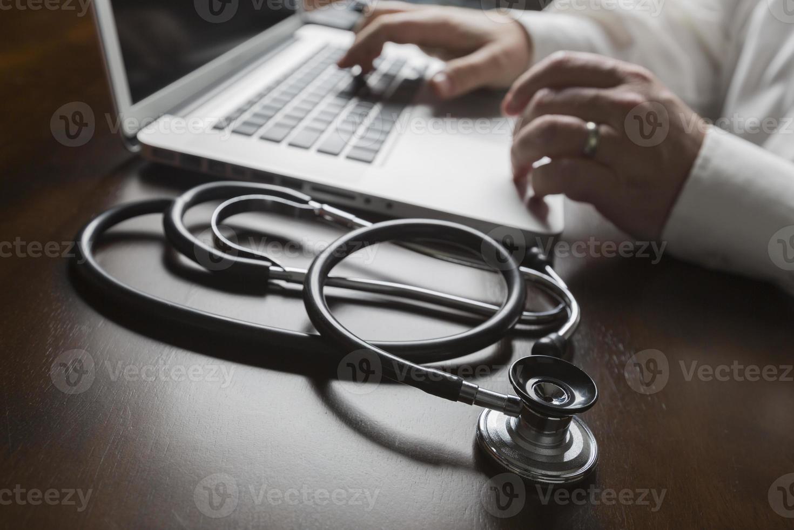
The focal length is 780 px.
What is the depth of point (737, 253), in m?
0.47
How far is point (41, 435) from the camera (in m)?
0.32
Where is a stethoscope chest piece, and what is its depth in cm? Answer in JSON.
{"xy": [544, 423], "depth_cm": 32.5}
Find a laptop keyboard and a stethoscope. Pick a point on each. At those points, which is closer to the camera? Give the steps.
Laptop keyboard: at (329, 106), depth: about 57.7 cm
Stethoscope: at (504, 419), depth: about 34.3 cm
Compare the depths: 34.3 < 57.7
Answer: stethoscope
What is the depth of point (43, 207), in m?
0.45
